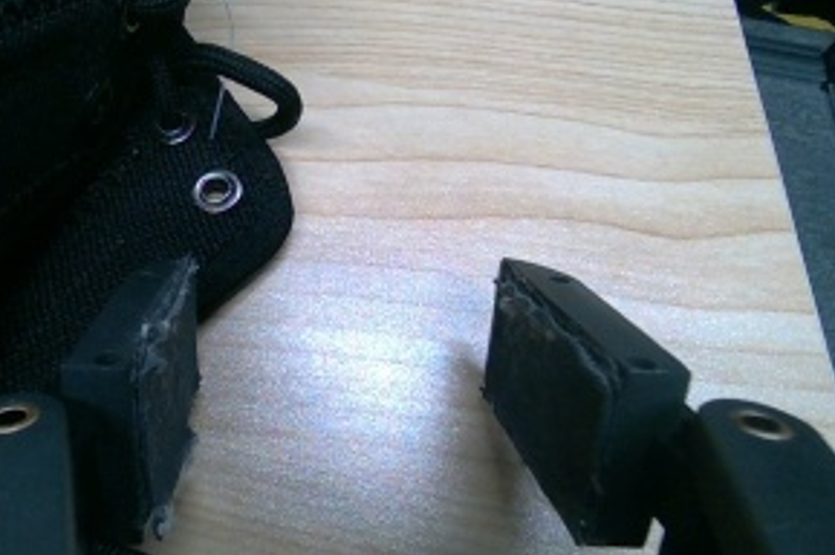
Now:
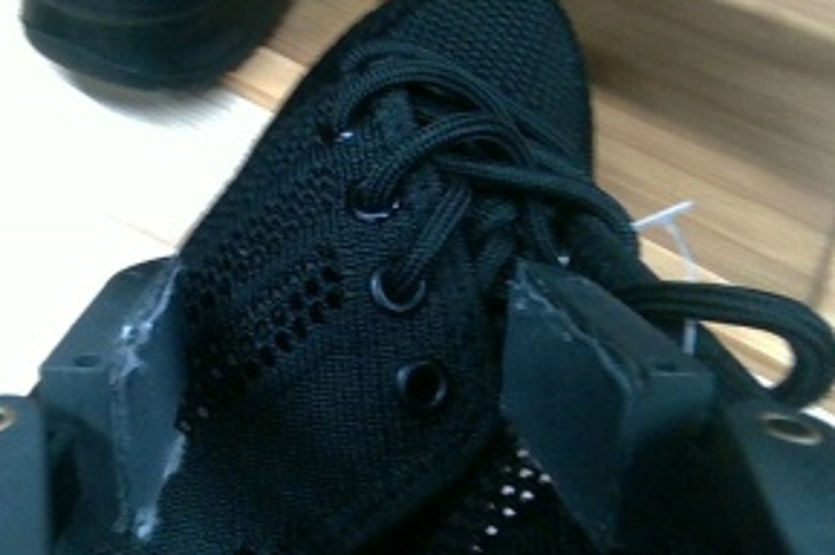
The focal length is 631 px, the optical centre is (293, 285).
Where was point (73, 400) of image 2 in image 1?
on the gripper
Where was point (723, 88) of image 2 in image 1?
out of view
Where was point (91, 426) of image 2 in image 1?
on the gripper
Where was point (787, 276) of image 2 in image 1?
out of view
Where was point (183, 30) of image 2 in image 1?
out of view
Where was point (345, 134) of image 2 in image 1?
out of view
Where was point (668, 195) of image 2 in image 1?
out of view
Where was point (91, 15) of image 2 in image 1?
out of view
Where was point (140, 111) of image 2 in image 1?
out of view
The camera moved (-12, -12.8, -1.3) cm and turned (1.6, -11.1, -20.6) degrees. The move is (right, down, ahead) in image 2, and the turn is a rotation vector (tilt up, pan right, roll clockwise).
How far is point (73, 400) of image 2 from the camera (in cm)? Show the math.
Same point in image 1: it moves with the camera, so can't triangulate
Depth by eye ≈ 7.1 cm
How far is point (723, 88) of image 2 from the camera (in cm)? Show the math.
Same point in image 1: out of view, so can't triangulate
Depth by eye ≈ 24.9 cm
